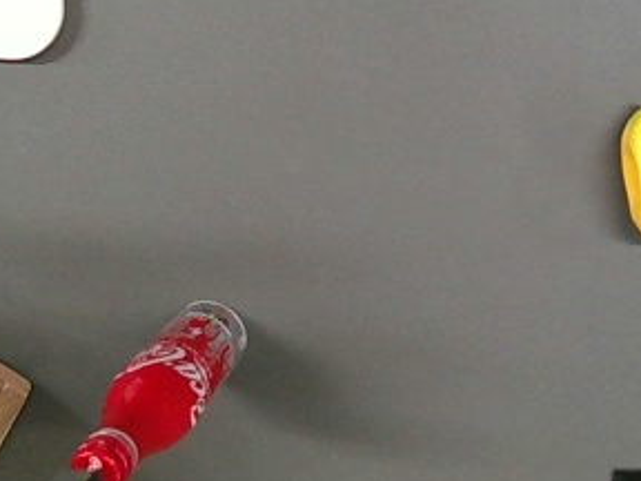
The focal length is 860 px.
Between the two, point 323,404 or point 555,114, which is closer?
point 555,114

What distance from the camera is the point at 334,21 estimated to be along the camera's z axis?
1.747ft

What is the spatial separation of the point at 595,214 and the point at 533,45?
115 millimetres

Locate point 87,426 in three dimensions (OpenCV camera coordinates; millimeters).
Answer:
(-164, 132, 639)

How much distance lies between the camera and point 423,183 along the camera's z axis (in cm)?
55.0

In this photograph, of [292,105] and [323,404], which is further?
[323,404]

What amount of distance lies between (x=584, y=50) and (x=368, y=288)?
0.208 metres

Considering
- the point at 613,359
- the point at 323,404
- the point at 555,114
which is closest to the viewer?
the point at 555,114

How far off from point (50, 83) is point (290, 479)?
31.8 cm

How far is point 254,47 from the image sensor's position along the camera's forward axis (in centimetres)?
54.6

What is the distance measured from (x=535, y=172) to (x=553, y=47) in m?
0.079

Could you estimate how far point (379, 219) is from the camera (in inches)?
22.12

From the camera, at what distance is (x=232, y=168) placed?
1.868 ft

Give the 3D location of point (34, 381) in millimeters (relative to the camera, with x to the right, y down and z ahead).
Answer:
(-201, 99, 636)

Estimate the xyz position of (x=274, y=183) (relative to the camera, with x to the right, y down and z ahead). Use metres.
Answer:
(-0.029, -0.038, 0.567)

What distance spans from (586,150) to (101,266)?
0.334 meters

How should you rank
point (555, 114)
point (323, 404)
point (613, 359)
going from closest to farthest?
point (555, 114) < point (613, 359) < point (323, 404)

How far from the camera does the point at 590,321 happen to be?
0.556 m

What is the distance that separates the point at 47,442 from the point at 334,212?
0.275 meters

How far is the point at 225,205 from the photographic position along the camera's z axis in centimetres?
57.7

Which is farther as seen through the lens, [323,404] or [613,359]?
[323,404]

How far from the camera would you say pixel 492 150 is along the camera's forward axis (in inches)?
21.15

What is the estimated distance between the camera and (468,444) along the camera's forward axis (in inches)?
23.38
